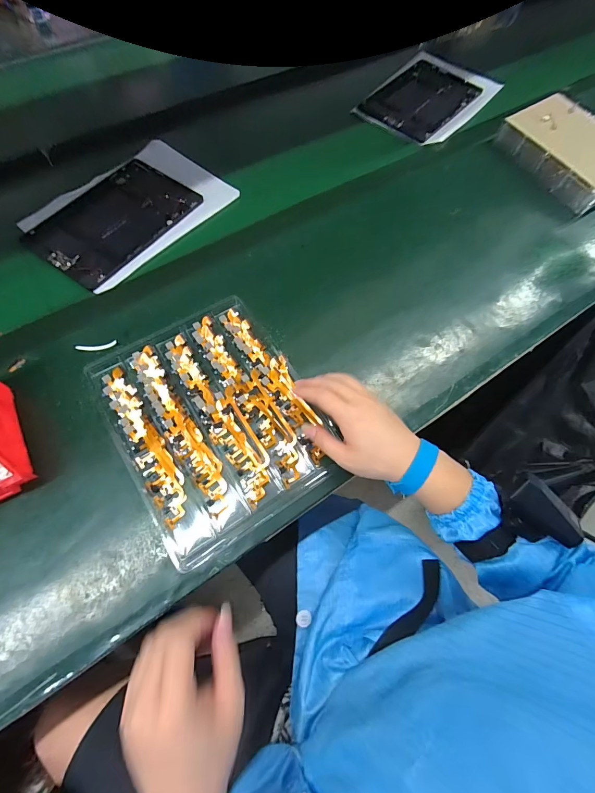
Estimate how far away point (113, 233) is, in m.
0.530
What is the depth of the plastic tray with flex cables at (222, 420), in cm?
41.4
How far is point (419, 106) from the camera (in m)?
0.710
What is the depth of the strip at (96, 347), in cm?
43.4
